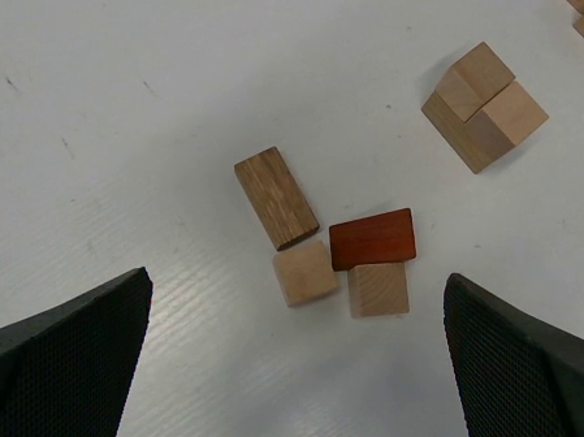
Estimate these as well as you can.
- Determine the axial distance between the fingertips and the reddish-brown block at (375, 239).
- about 4.1 in
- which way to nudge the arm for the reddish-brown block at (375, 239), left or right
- right
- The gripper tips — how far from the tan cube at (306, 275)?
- about 5.7 in
